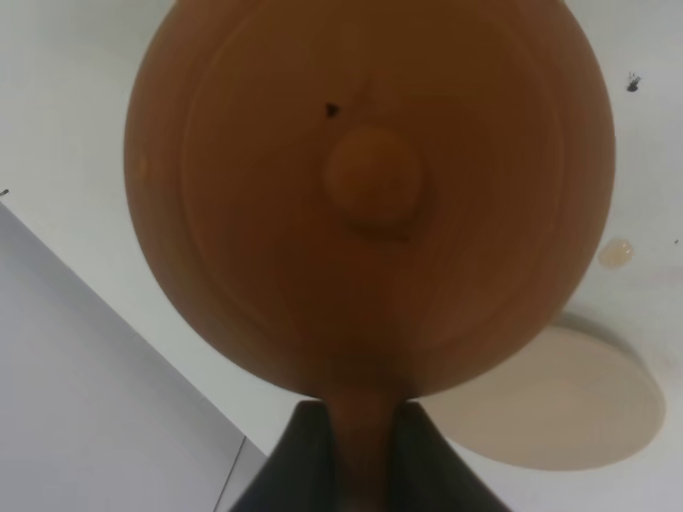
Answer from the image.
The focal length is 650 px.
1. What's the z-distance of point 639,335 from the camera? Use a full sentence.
The depth of point 639,335 is 9.5 inches.
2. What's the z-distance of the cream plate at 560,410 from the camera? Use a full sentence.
The depth of the cream plate at 560,410 is 10.6 inches.
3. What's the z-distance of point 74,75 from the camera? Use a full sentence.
The depth of point 74,75 is 9.1 inches.
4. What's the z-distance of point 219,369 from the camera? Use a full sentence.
The depth of point 219,369 is 12.5 inches.
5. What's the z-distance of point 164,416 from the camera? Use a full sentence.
The depth of point 164,416 is 13.0 inches.
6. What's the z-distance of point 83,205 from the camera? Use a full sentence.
The depth of point 83,205 is 10.6 inches.
